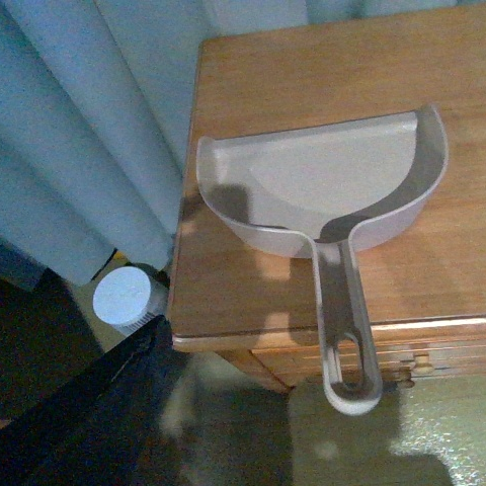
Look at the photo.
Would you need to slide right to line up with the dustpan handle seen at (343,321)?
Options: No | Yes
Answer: Yes
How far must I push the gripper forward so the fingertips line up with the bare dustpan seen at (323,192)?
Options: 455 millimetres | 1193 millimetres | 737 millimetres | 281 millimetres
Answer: 281 millimetres
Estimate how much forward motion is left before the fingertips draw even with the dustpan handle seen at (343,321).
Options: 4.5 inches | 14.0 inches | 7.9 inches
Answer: 4.5 inches
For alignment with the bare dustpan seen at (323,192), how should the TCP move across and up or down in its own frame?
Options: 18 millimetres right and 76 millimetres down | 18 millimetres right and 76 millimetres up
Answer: 18 millimetres right and 76 millimetres down
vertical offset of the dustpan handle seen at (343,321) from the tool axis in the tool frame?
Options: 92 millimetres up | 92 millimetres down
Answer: 92 millimetres down
